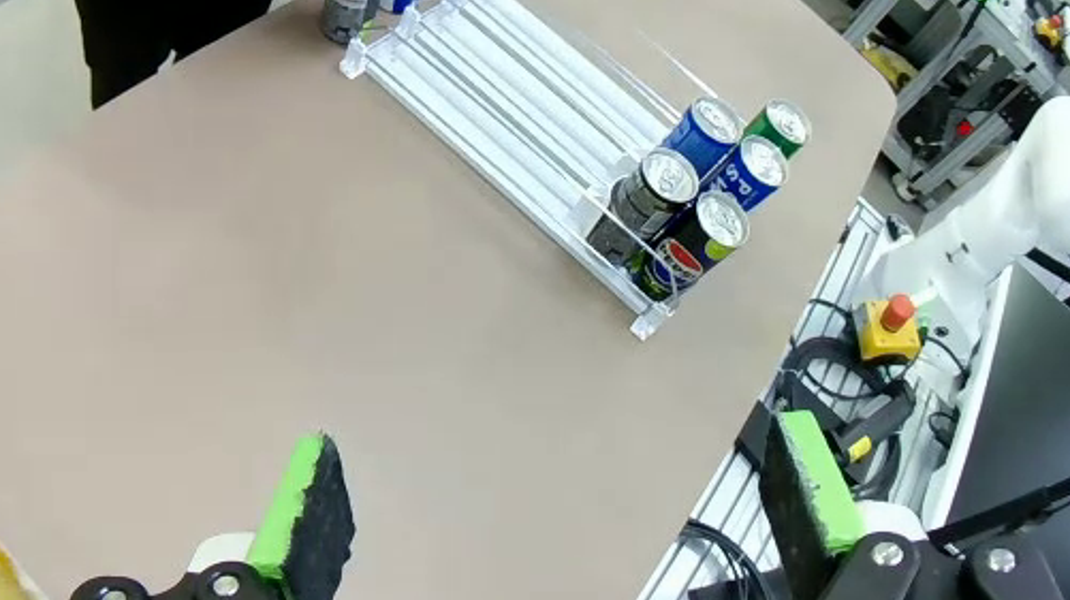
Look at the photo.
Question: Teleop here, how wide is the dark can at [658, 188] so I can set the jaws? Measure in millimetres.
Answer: about 53 mm

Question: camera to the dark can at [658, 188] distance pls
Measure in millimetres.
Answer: about 602 mm

